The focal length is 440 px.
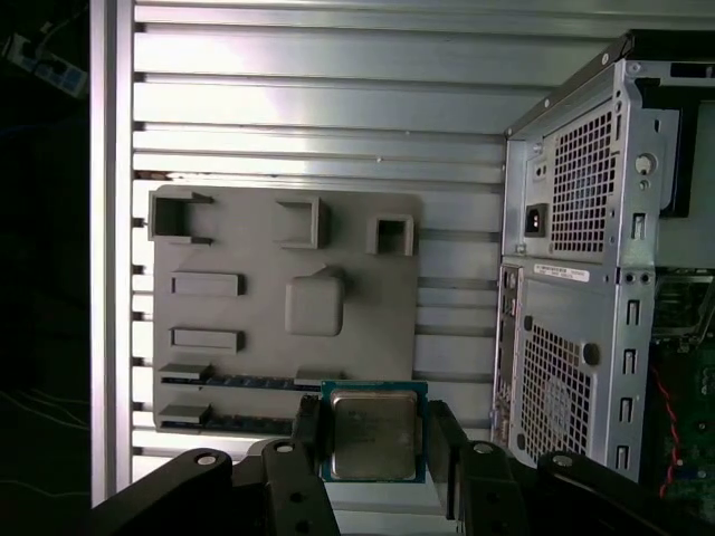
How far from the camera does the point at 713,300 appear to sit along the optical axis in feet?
1.103

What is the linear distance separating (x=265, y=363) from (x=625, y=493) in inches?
12.14

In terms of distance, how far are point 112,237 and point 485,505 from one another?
1.248ft

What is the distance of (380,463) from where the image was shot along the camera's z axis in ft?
0.506

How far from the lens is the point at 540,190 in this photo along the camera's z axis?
31.5cm

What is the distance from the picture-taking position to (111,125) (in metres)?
0.367

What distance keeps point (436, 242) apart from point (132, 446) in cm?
31.9

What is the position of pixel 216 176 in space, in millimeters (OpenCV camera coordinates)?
(-116, -83, 368)

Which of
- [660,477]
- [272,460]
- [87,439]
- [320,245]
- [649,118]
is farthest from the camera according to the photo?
[87,439]

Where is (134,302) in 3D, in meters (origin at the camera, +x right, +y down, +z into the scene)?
(-0.189, 0.022, 0.377)

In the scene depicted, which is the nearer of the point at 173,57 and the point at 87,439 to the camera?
the point at 173,57

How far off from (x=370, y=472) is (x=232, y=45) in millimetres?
344

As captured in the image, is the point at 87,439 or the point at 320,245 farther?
the point at 87,439

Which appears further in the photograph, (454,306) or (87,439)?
(87,439)

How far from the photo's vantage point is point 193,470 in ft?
0.315

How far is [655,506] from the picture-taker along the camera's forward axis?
8.7cm

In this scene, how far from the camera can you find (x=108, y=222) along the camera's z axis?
374 millimetres

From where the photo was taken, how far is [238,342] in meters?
0.363

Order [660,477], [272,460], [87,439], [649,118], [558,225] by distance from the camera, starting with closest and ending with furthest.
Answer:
[272,460] < [649,118] < [660,477] < [558,225] < [87,439]

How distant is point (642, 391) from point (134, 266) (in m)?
0.371

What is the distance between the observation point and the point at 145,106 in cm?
36.4

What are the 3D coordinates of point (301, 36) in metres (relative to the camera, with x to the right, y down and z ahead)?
(-0.044, -0.194, 0.355)

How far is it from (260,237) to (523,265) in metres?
0.203
